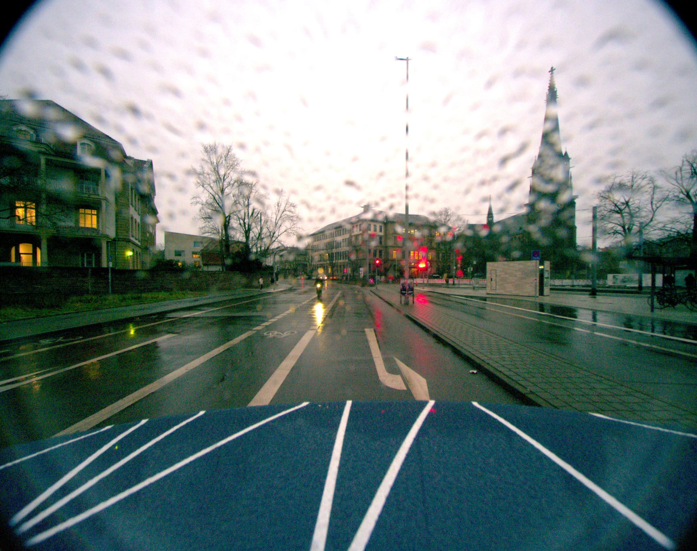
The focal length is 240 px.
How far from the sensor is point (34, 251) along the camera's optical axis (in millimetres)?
30299

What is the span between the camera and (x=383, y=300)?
16.1 meters

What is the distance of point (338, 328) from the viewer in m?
7.95

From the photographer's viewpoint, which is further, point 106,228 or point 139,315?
point 106,228

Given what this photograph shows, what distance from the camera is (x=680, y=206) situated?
4248 cm

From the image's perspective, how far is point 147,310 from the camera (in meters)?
12.4

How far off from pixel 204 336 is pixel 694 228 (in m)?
65.2

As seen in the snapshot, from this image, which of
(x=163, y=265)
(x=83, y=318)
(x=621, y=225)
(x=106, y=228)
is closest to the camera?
(x=83, y=318)

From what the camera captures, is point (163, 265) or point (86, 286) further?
point (163, 265)

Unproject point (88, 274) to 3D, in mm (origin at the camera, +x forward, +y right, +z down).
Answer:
(20558, -21916, -323)

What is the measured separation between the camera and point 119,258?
30.9 metres

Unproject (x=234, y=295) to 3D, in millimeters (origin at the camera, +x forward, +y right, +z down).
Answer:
(21787, -10299, 1539)

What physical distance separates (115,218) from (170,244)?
5196 centimetres

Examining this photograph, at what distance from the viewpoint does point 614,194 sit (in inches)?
1736

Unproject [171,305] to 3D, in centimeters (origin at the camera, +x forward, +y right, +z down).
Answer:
(1425, -1039, 160)

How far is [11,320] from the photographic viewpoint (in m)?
9.03

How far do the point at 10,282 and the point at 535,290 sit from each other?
128 feet

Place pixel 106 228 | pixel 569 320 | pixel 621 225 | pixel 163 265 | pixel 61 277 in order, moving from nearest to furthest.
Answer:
pixel 569 320 → pixel 61 277 → pixel 163 265 → pixel 106 228 → pixel 621 225

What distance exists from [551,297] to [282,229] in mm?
32611

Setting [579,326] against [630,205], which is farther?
[630,205]

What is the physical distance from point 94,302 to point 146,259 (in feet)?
112

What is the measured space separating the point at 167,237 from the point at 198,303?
7711 centimetres

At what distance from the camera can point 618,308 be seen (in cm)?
1285
